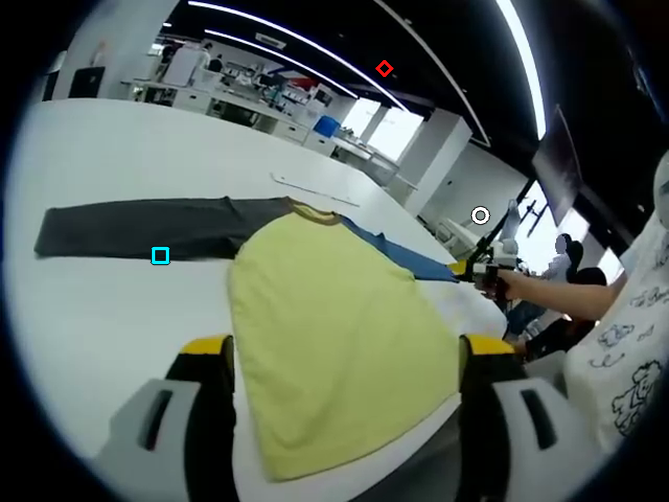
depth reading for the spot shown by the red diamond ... 368 cm
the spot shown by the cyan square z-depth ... 18 cm
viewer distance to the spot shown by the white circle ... 441 cm
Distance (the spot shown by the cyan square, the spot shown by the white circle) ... 545 cm
